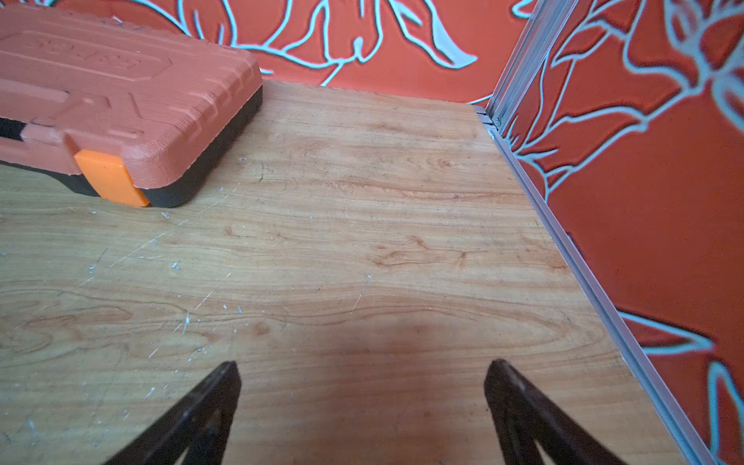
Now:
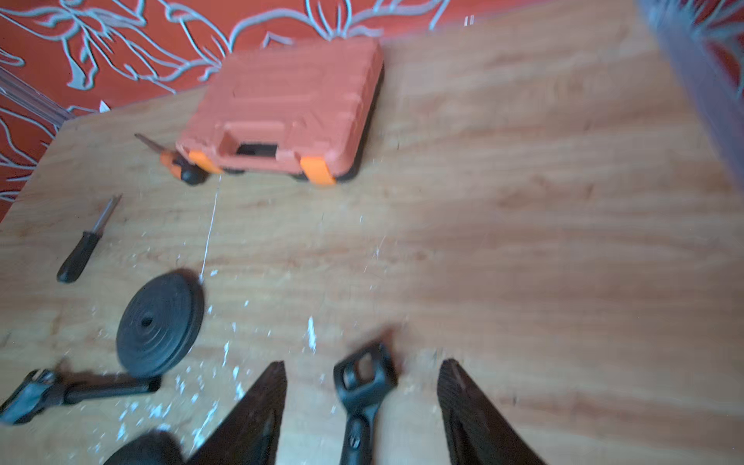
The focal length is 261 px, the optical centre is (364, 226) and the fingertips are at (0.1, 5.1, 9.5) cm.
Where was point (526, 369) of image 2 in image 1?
out of view
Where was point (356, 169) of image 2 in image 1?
[190, 194]
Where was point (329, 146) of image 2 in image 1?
[135, 140]
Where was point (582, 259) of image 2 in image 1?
[462, 333]
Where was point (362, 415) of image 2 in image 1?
out of view
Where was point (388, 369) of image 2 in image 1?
out of view
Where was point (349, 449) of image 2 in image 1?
out of view
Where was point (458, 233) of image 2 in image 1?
[322, 296]
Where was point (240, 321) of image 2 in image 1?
out of view
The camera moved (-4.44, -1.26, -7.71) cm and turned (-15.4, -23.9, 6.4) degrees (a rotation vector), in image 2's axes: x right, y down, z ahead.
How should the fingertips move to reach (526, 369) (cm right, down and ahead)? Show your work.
In image 1: out of view, so can't triangulate
Depth ≈ 21.1 cm
Right of the camera ≈ 13.2 cm
Down from the camera ≈ 10.8 cm
From the fingertips = (right, down, depth) − fingertips = (13.2, 10.8, 21.1) − (0.1, 5.1, 9.5) = (13.1, 5.7, 11.6) cm
Is that point where the fingertips would close? no
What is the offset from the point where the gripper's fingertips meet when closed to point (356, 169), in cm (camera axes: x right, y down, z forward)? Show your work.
In image 1: (190, 194)
Lens distortion: small
With the camera's turn undone = (190, 194) rotated by (15.4, 23.9, -6.4) degrees = (308, 142)
Parallax in x = 308 − 356 = -48 px
Pixels from centre = 308 − 364 = -56 px
Depth = (focal length × move right − pixels from centre × move ahead) / parallax = (261 × (-4.44) − (-56) × (-7.71)) / (-48) = (-1158.84 − 431.76) / (-48) = -1590.6 / (-48) = 33.1 cm
Right of the camera ≈ -1.0 cm
Down from the camera ≈ -6.8 cm
From the fingertips = (right, down, depth) − fingertips = (-1.0, -6.8, 33.1) − (0.1, 5.1, 9.5) = (-1.1, -11.9, 23.6) cm
Is that point where the fingertips would close? no
